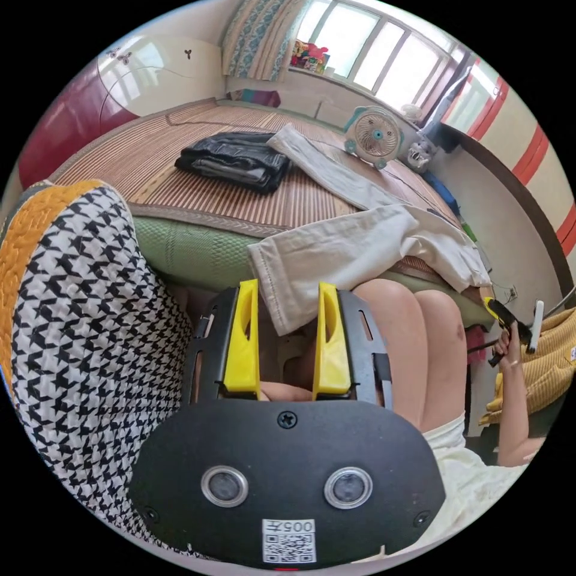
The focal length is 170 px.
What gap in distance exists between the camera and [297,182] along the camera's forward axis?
1.264 ft

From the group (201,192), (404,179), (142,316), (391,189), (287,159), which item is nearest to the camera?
(142,316)

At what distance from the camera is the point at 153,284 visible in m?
0.248

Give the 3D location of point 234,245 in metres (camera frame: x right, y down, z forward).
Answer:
(-0.096, -0.081, 0.278)

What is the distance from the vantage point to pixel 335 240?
0.327 m

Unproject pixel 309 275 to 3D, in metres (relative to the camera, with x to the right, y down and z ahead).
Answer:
(0.035, -0.030, 0.300)

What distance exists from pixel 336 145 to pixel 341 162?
29.6 cm

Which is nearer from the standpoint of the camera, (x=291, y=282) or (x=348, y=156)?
(x=291, y=282)

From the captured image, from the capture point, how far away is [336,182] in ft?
1.408

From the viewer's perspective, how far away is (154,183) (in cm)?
26.5

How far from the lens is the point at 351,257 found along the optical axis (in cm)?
33.0

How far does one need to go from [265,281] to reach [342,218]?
22.6 centimetres

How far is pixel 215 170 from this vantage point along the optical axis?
283mm

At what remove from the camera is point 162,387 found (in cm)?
29.5

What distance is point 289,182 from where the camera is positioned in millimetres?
380

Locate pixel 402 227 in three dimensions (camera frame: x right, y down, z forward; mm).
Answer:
(301, -172, 375)

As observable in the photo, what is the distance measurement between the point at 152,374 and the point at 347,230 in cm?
52.6

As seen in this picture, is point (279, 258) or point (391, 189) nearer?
point (279, 258)

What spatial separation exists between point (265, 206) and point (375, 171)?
0.762 metres

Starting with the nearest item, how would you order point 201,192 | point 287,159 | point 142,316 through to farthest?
1. point 142,316
2. point 201,192
3. point 287,159

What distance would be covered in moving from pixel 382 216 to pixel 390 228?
0.046m

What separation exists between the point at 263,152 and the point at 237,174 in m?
0.117

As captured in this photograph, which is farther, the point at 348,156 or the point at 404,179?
the point at 404,179
